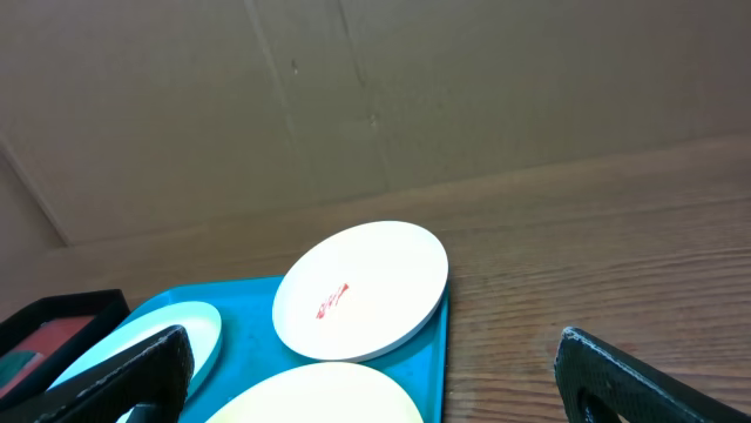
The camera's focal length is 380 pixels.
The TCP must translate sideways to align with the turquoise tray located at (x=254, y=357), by 118mm left.
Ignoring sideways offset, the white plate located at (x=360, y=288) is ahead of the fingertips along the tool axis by 266mm.
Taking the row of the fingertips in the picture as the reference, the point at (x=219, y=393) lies below it.
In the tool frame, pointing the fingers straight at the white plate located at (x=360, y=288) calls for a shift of 14mm left and 175mm down.
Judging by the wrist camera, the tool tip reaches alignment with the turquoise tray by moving down.
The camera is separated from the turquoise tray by 376mm.
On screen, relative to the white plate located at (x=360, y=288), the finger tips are lower.
